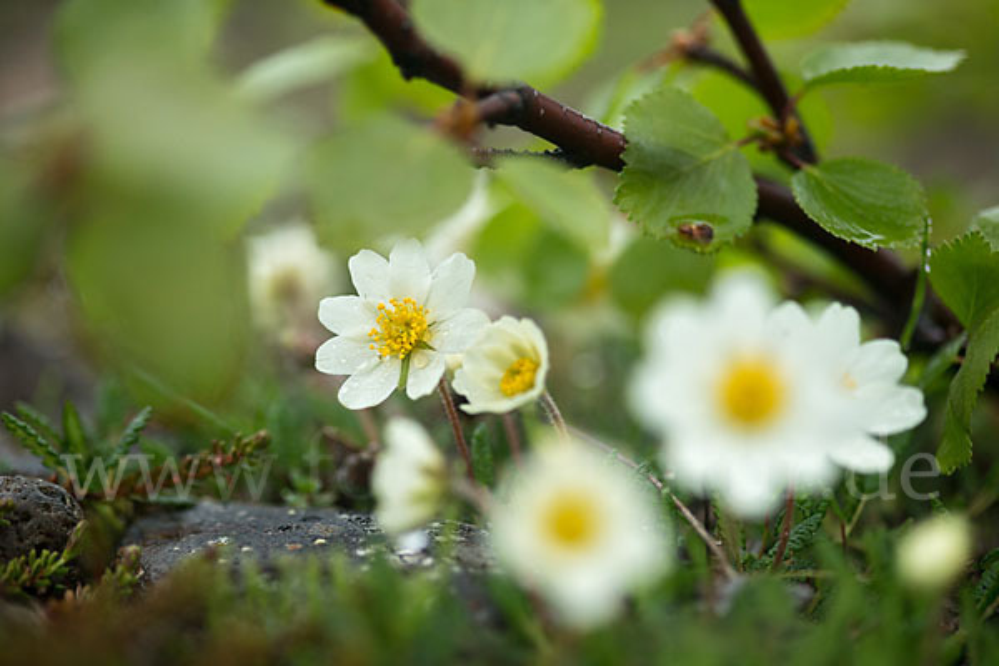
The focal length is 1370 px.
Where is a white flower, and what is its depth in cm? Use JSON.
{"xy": [740, 397], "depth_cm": 19.9}
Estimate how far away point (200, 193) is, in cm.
18.7
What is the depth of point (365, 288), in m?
0.247
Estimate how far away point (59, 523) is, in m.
0.246
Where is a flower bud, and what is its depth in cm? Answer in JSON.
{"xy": [934, 551], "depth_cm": 19.7}
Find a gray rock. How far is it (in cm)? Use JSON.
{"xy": [290, 538], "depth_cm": 25.1}
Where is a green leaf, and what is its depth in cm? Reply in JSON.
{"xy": [683, 173], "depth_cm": 25.5}
